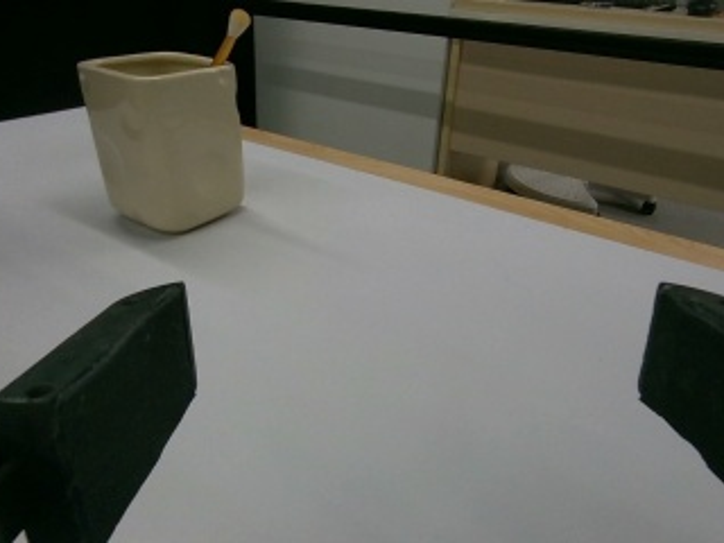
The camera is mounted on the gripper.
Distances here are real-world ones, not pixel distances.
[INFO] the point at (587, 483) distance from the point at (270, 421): 5.1 in
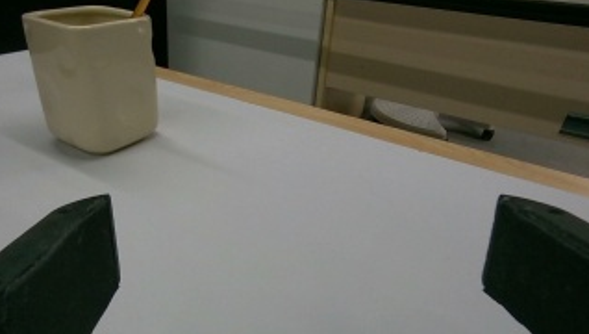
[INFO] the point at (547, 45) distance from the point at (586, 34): 3.4 in
